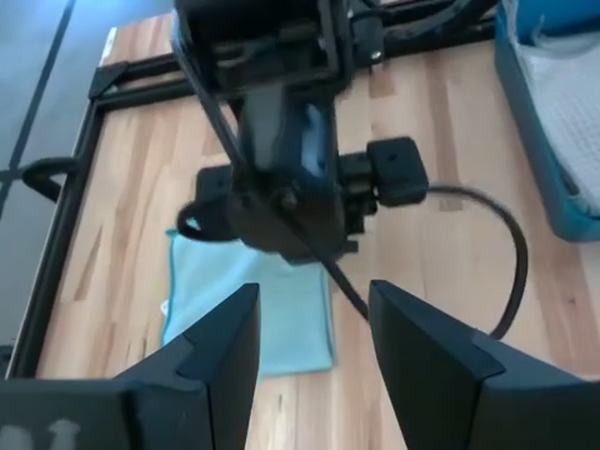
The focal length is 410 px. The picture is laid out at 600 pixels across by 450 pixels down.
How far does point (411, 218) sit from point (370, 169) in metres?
0.117

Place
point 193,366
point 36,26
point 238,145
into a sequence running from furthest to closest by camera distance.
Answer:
point 36,26 > point 238,145 > point 193,366

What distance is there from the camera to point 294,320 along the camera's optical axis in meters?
0.410

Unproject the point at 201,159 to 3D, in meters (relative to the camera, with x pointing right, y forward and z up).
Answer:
(-0.130, 0.528, 0.086)

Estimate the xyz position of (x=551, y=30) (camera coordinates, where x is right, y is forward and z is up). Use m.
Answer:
(0.266, 0.444, 0.206)

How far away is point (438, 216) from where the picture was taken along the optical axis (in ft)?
1.366

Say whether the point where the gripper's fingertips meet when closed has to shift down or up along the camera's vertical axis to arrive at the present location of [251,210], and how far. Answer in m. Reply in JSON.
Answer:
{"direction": "up", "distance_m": 0.027}

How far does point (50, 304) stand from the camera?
0.491m

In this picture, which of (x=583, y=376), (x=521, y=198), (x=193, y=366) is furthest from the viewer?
(x=521, y=198)

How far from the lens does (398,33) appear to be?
0.499m

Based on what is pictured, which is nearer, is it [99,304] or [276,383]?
[276,383]

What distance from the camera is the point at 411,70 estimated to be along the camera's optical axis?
0.497m

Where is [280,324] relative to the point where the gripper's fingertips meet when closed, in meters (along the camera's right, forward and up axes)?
(-0.024, 0.302, -0.081)

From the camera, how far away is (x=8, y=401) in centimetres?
3.4

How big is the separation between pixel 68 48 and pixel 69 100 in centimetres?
43.1

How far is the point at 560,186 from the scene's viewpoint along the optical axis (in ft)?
1.125

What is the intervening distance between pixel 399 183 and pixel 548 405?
0.279m

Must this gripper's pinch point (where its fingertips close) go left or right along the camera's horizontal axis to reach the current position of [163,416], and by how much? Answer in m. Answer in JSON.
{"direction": "left", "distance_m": 0.017}

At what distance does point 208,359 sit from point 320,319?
1.148ft

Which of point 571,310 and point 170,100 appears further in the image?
point 170,100

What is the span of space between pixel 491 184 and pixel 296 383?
0.275 metres

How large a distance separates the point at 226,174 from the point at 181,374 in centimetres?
28.4

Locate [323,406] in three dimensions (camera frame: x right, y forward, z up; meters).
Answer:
(0.021, 0.371, -0.167)

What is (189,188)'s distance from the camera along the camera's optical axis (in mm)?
513

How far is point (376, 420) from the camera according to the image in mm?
356

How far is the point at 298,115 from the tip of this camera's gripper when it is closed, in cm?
12.1

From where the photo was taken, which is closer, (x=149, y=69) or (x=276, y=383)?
(x=276, y=383)
